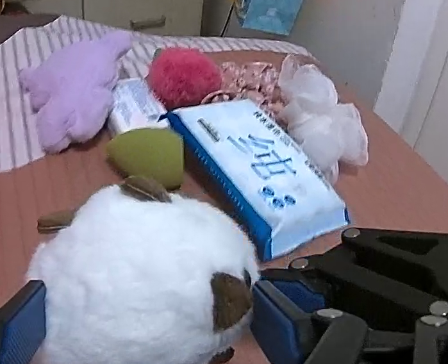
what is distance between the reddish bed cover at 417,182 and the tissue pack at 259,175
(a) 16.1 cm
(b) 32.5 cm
a
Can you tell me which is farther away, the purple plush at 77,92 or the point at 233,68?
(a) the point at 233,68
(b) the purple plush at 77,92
a
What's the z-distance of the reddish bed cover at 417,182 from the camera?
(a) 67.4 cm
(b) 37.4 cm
b
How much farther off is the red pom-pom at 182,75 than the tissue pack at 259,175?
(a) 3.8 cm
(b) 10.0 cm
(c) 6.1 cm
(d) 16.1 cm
c
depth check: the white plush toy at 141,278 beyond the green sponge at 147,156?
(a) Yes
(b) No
b
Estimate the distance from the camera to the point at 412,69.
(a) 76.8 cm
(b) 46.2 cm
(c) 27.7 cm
a
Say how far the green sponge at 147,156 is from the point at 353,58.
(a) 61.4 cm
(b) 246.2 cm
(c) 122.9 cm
a
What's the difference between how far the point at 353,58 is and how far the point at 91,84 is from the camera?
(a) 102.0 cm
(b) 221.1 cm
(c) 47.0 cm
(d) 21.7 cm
c
